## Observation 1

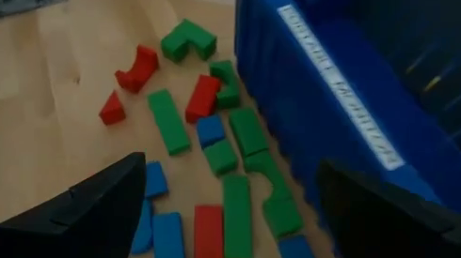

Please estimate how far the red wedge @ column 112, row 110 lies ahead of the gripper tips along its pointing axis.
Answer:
around 269mm
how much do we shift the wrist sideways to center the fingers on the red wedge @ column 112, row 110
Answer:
125mm left
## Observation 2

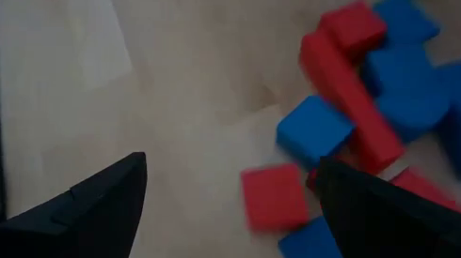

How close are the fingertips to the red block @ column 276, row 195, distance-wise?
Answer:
around 57mm
